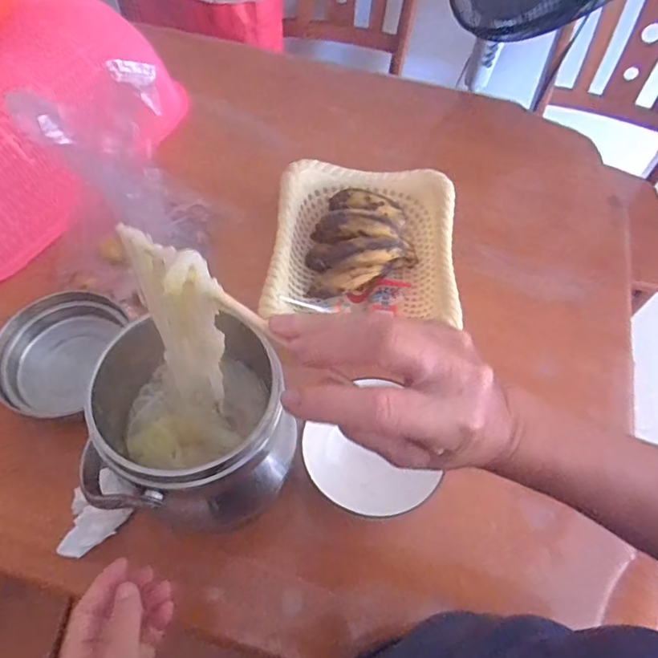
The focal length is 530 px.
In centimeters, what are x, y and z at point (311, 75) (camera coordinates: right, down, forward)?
(-3.3, -49.1, 102.5)

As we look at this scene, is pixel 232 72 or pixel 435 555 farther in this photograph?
pixel 232 72

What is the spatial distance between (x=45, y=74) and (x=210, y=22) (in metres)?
0.65

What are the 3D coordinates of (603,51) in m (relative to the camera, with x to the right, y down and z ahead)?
(0.662, -0.670, 1.280)

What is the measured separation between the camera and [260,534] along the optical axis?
533 mm

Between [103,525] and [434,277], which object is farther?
[434,277]

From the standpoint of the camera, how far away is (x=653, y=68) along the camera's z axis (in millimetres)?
1286

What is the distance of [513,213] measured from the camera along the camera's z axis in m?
0.82

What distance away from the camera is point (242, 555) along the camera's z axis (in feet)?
1.73

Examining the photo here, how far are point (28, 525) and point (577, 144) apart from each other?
37.50 inches

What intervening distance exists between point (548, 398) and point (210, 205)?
1.679 feet

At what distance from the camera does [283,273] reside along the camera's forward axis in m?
0.64

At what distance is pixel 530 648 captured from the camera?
291mm

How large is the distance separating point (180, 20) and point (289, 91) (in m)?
0.44

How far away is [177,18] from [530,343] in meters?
1.09

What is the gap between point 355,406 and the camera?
0.726 ft

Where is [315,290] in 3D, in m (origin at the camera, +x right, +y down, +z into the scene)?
(-0.017, -0.049, 0.663)

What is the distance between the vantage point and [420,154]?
0.88 meters

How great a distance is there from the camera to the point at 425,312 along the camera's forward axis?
636mm

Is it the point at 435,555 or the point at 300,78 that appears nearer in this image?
the point at 435,555

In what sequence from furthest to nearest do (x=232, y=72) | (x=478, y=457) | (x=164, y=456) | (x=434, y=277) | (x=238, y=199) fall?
(x=232, y=72) → (x=238, y=199) → (x=434, y=277) → (x=164, y=456) → (x=478, y=457)

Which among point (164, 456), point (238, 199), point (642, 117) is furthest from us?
point (642, 117)

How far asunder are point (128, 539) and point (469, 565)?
34.7 cm
